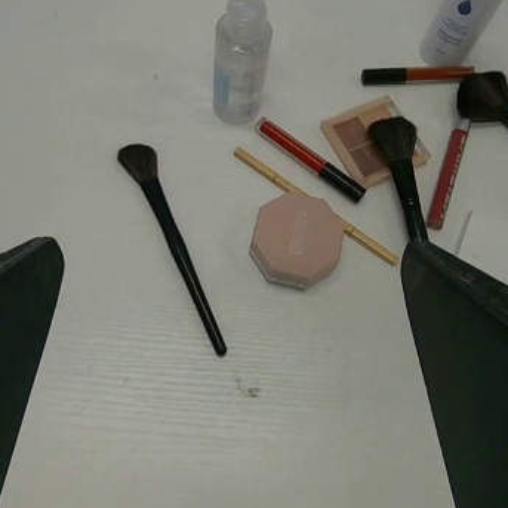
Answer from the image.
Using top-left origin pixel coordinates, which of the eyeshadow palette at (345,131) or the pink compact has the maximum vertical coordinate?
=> The pink compact.
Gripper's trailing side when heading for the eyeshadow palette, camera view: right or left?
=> Left.
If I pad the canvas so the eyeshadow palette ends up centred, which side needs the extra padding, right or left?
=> Right.
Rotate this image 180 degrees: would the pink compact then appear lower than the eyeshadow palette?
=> No.
